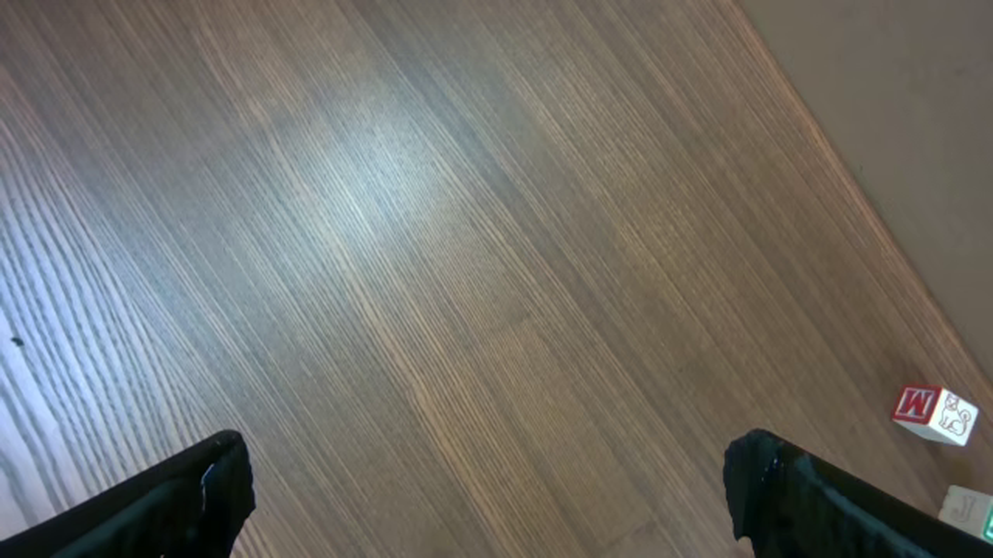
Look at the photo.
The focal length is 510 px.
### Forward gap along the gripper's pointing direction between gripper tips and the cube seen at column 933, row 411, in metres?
About 0.203 m, forward only.

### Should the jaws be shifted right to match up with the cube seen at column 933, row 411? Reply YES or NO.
YES

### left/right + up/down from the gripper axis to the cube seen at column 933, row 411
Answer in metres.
Go 0.306 m right and 0.164 m down.

